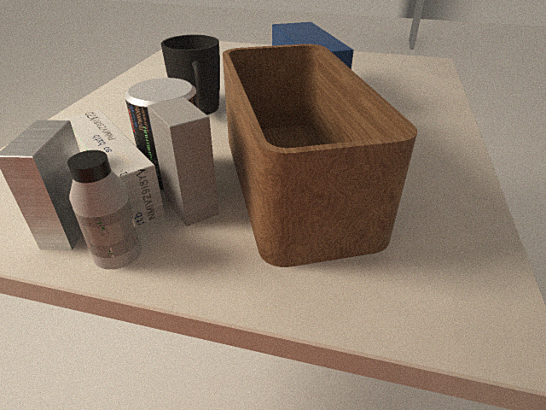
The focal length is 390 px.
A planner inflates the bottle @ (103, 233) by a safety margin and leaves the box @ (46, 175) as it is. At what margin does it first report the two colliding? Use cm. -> 2.1 centimetres
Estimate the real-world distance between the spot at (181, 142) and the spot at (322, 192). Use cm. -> 13.5 centimetres
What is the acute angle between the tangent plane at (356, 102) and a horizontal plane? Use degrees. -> 90 degrees
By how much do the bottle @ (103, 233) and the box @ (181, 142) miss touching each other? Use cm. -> 4.7 centimetres
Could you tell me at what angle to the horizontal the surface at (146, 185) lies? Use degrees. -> 90 degrees
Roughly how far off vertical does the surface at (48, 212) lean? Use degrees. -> 0 degrees
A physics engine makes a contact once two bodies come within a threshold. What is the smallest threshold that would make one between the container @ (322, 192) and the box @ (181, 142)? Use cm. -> 3.1 centimetres
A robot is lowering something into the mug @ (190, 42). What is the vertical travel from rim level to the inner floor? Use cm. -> 9.8 centimetres
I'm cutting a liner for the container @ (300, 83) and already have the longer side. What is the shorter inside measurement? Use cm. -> 11.9 centimetres
